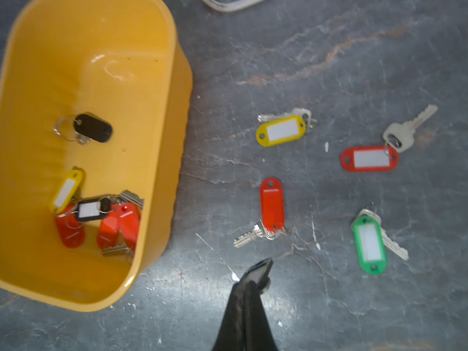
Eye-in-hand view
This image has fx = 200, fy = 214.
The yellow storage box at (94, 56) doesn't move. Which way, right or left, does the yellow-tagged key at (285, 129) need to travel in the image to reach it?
left

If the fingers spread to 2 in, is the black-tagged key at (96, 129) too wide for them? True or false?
False

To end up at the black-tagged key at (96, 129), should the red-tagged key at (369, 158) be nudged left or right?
left

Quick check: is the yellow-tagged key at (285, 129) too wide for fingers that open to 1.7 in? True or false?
False

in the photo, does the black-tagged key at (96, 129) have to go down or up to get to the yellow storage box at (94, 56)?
up

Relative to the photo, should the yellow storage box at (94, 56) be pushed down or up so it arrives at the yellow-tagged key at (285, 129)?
down

